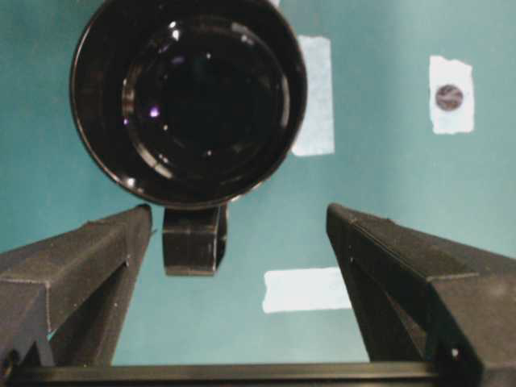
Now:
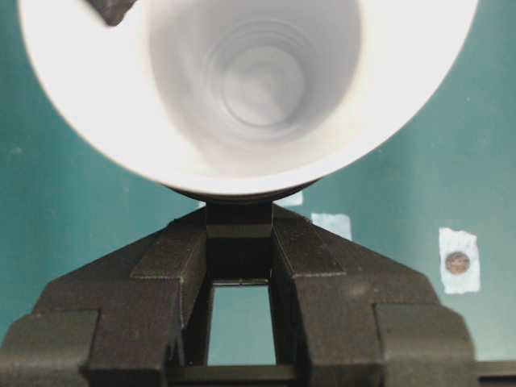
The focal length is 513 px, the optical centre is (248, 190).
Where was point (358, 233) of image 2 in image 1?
[338, 59]
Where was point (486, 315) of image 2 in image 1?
[479, 160]
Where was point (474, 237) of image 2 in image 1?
[469, 68]
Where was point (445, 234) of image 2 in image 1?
[436, 63]
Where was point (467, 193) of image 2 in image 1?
[462, 17]
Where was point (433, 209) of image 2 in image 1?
[424, 34]
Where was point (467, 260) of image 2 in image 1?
[460, 95]
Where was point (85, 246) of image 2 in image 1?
[26, 66]
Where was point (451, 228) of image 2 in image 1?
[444, 57]
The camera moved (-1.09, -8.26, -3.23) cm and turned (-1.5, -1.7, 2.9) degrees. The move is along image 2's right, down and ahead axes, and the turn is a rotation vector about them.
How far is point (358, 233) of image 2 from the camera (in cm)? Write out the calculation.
Same point in image 1: (338, 59)
Lens distortion: small
Corrected for the turn = (338, 59) rotated by (1.5, 1.7, -2.9) degrees = (347, 39)
Shift in y = 39 - 233 = -194 px
Pixels from centre = 39 - 190 = -151 px
Depth = (focal length · move down - pixels from centre · move ahead) / shift = (513 · (-8.26) - (-151) · (-3.23)) / (-194) = (-4237.38 - 487.73) / (-194) = -4725.11 / (-194) = 24.4 cm
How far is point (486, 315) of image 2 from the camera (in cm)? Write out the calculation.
Same point in image 1: (479, 160)
Lens distortion: small
Corrected for the turn = (479, 160) rotated by (1.5, 1.7, -2.9) degrees = (496, 134)
Shift in y = 134 - 315 = -181 px
Pixels from centre = 134 - 190 = -56 px
Depth = (focal length · move down - pixels from centre · move ahead) / shift = (513 · (-8.26) - (-56) · (-3.23)) / (-181) = (-4237.38 - 180.88) / (-181) = -4418.26 / (-181) = 24.4 cm
